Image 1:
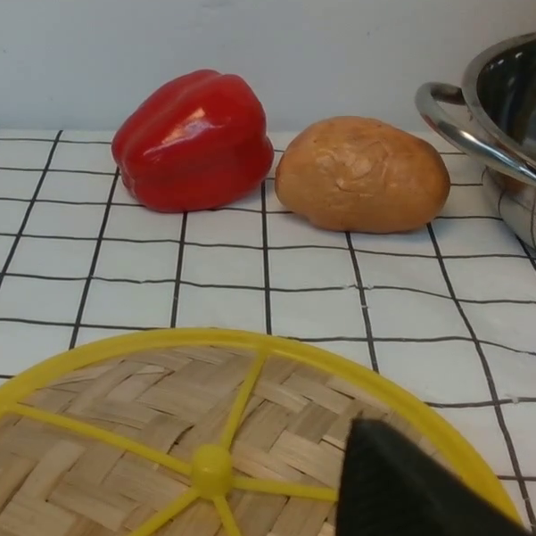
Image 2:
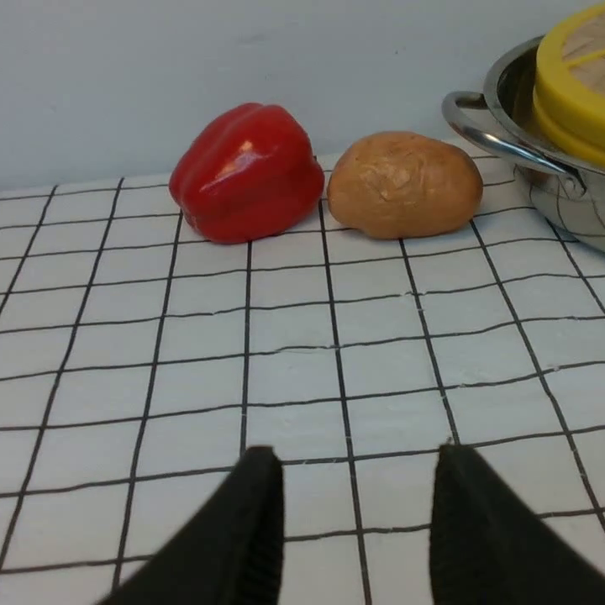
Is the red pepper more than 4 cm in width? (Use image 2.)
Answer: yep
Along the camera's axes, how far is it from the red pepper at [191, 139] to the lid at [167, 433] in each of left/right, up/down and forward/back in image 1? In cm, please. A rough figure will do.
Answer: left: 2 cm; down: 14 cm; back: 13 cm
